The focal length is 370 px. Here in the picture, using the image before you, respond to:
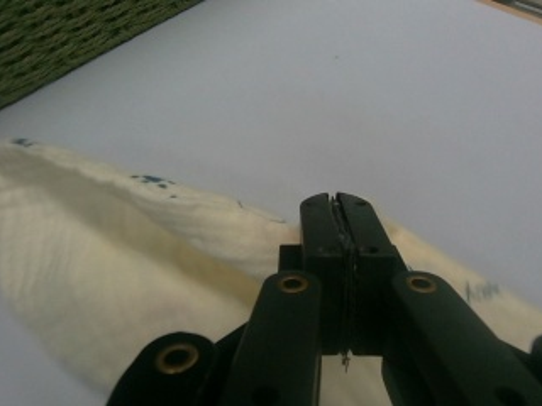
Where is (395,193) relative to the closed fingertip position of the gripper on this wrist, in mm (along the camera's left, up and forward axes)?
(-53, 12, 94)

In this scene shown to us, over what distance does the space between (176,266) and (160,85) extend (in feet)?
0.50

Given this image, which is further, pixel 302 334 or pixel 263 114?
pixel 263 114

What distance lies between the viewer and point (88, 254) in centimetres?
19.9

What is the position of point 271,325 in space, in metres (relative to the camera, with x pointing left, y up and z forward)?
(0.000, -0.021, 0.063)

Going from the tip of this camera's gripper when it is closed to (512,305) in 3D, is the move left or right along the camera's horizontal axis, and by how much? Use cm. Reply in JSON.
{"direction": "right", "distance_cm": 9.5}

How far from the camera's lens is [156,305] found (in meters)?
0.18

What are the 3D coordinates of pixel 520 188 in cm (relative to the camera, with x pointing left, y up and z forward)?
(-14.1, 0.8, 19.6)

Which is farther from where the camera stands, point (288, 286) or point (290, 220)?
point (290, 220)

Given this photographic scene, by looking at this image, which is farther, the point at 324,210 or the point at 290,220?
the point at 290,220

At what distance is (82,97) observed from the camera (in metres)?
0.28

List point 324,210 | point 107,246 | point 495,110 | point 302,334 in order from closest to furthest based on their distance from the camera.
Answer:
1. point 302,334
2. point 324,210
3. point 107,246
4. point 495,110

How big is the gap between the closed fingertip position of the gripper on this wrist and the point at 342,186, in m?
0.11

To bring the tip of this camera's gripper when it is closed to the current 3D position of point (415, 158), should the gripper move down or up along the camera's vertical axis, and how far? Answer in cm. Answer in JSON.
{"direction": "up", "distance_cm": 3.4}

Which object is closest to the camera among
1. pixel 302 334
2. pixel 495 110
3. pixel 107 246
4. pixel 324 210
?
pixel 302 334

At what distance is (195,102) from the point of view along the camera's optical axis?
0.27 m

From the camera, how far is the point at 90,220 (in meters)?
0.20

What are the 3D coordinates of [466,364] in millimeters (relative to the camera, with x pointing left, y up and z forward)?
(-29, -24, 51)

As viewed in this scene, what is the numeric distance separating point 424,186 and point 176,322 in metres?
0.15

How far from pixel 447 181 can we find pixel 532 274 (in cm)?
6.5

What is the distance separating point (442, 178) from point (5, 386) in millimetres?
244

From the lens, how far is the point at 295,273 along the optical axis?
0.08 metres

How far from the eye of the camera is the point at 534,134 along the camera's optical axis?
0.21m

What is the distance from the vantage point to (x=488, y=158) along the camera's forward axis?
20.9 centimetres

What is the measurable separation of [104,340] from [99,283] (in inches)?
1.13

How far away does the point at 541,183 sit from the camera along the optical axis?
196 millimetres

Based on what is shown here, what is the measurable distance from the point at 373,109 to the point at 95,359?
21.2 centimetres
